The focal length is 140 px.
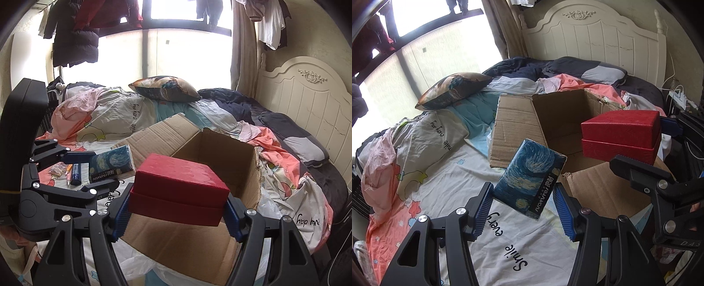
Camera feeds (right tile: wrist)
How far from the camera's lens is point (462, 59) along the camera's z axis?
104.5 centimetres

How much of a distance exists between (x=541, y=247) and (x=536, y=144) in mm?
235

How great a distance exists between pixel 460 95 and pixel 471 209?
63.2 centimetres

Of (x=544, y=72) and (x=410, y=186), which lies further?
(x=544, y=72)

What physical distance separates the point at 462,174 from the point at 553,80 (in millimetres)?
652

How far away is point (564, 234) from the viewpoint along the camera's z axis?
9.35 inches

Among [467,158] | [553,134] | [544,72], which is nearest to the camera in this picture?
[553,134]

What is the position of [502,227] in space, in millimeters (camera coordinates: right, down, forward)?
(-48, 178, 278)

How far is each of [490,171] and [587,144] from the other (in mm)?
328

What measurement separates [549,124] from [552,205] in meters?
0.231

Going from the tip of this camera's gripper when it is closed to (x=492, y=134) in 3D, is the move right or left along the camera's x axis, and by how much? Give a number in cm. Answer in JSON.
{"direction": "left", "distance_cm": 4.3}

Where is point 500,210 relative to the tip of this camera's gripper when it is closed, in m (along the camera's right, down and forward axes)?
(-0.053, 0.112, 0.177)

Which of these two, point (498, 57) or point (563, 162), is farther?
point (498, 57)

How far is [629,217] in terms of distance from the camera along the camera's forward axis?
0.312 feet

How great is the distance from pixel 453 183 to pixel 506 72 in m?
0.689

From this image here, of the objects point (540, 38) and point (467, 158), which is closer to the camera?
point (467, 158)

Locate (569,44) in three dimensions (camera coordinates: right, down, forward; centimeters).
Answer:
(43.6, -98.9, 91.1)

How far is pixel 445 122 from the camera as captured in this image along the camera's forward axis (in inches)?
20.76

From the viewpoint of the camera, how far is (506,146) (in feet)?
0.573

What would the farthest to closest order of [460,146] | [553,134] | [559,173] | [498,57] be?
1. [498,57]
2. [460,146]
3. [553,134]
4. [559,173]

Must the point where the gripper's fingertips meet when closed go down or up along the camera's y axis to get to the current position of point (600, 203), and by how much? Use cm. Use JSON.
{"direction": "down", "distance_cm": 2.1}

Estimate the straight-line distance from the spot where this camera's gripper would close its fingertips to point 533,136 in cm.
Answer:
9.4

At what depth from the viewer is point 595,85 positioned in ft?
1.823

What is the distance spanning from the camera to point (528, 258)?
21.8 centimetres

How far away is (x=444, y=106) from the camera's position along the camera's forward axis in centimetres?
55.7

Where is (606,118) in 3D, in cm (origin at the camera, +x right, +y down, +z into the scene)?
(7.2, -2.8, 9.9)

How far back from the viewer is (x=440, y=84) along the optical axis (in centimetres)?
50.5
